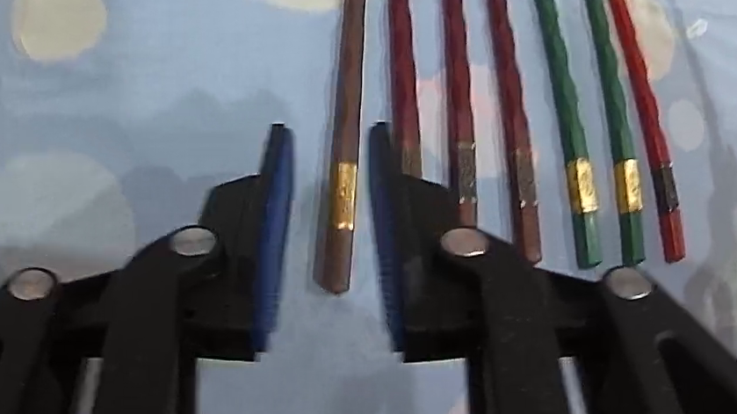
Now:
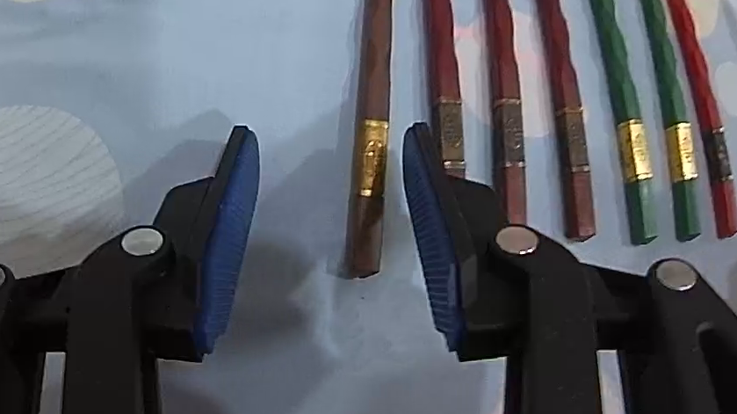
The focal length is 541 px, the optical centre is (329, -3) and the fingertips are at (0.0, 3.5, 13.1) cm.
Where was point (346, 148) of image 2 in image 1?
[322, 186]
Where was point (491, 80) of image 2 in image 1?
[449, 127]
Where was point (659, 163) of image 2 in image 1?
[606, 196]
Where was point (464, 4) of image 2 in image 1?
[427, 60]
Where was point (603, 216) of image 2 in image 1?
[550, 245]
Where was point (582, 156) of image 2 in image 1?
[531, 193]
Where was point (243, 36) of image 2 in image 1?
[235, 93]
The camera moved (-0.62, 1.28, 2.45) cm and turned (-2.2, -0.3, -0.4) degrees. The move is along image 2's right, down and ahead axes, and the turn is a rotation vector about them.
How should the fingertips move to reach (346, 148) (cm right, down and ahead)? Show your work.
In image 1: (322, 186)
Lens distortion: too large to triangulate
Depth by eye ≈ 13.5 cm
Right of the camera = (x - centre x) × depth / focal length = (346 - 329) × 13.5 / 541 = 0.4 cm
Down from the camera = (y - centre y) × depth / focal length = (148 - (-3)) × 13.5 / 541 = 3.8 cm
Offset = (right, down, depth) - fingertips = (0.4, 3.8, 13.5) - (0.0, 3.5, 13.1) = (0.4, 0.3, 0.4) cm
Would the fingertips close on that exact spot? yes
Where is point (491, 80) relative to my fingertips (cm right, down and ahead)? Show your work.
In image 1: (449, 127)
Lens distortion: small
Corrected for the turn = (449, 127) rotated by (2.2, 0.3, 0.4) degrees = (450, 106)
Disparity in x = 450 - 491 = -41 px
Pixels from centre = 450 - 329 = 121 px
Depth = (focal length × move right - pixels from centre × move ahead) / disparity = (541 × (-0.62) - 121 × 2.45) / (-41) = (-335.42 - 296.45) / (-41) = -631.87 / (-41) = 15.4 cm
Right of the camera ≈ 4.8 cm
Down from the camera ≈ 2.5 cm
Offset = (right, down, depth) - fingertips = (4.8, 2.5, 15.4) - (0.0, 3.5, 13.1) = (4.8, -1.0, 2.3) cm
Would the fingertips close on that exact spot? no
